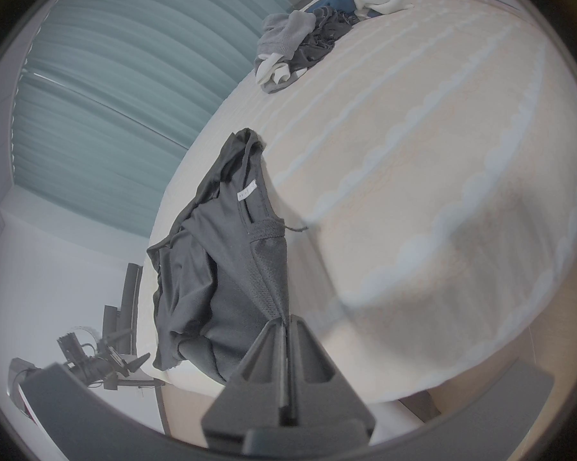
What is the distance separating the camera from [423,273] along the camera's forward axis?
8.0cm

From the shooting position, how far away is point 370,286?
0.097 m

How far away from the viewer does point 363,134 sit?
0.136 m

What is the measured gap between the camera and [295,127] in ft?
0.691

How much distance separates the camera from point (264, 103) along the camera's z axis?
33.3 centimetres

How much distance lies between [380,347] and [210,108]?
69.33 inches

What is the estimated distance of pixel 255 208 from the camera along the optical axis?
0.181 m

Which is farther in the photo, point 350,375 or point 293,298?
point 293,298

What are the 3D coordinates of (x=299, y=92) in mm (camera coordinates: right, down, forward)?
(21, -246, 245)

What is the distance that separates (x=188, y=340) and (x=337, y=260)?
207 millimetres

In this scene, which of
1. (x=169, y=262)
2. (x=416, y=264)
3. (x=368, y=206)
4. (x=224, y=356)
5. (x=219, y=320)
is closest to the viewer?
(x=416, y=264)

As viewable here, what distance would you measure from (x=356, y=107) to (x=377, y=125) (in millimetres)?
47

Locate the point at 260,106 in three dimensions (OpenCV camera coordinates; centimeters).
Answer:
(-6.4, -29.5, 33.7)

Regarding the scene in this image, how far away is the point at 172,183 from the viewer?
1010 mm

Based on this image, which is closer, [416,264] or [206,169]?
[416,264]

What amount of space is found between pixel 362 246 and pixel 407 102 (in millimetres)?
144

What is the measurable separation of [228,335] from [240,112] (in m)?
0.570

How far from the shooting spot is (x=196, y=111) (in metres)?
1.157

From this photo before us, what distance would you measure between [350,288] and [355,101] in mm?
195

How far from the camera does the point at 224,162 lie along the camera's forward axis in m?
0.251

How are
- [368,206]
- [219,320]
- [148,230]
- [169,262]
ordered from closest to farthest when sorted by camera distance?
[368,206], [219,320], [169,262], [148,230]

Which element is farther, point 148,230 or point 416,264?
point 148,230

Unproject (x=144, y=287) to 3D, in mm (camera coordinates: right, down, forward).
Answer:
(-712, 284, 626)
